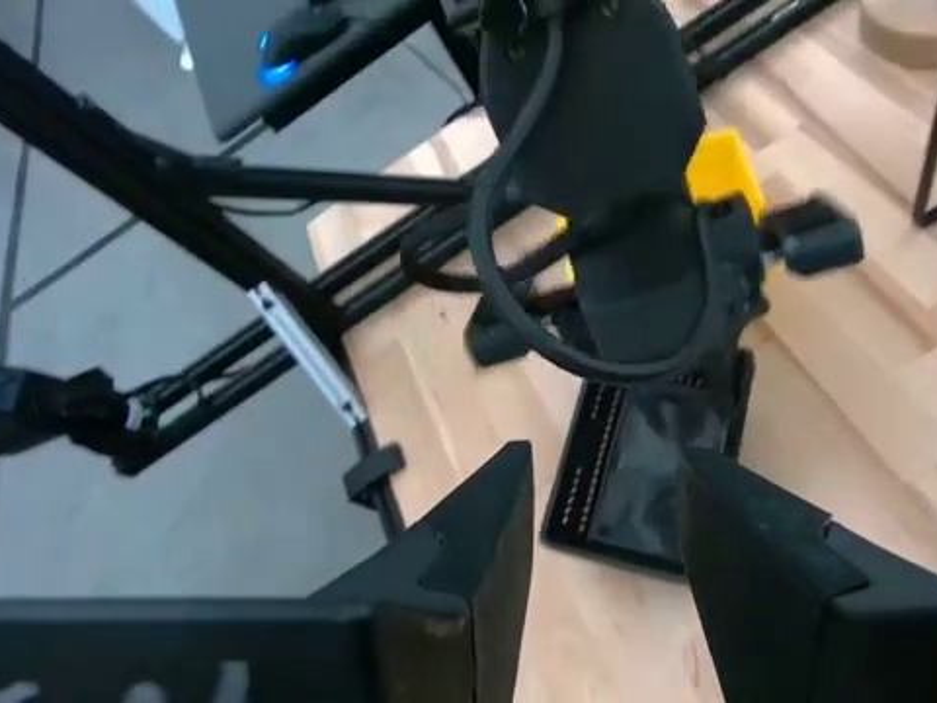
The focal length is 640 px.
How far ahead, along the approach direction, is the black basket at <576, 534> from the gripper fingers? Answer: 290 millimetres.
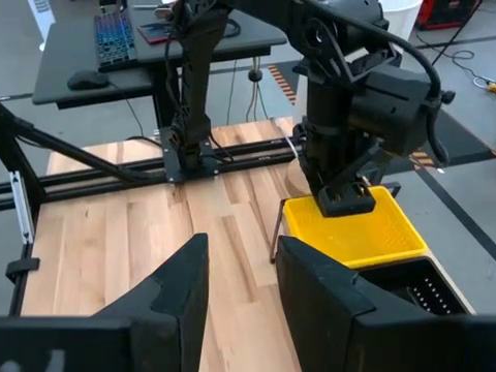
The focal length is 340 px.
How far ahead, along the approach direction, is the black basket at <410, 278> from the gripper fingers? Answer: 275 millimetres.
